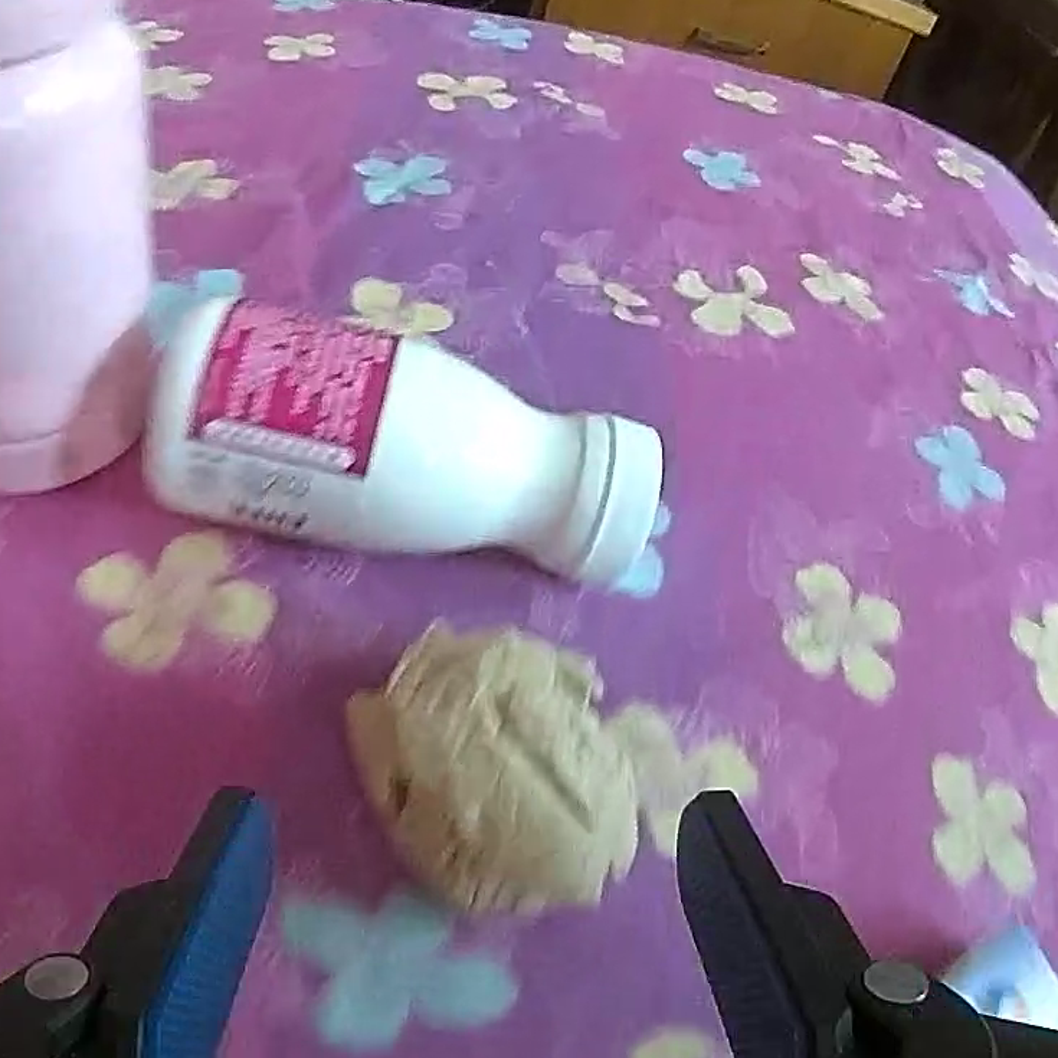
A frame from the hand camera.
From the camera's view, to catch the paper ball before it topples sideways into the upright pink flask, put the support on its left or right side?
Left
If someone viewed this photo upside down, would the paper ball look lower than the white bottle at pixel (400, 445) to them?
No
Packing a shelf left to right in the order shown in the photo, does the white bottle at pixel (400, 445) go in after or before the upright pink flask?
After
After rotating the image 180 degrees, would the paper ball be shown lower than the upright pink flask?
No
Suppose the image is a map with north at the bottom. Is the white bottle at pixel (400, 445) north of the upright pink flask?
Yes
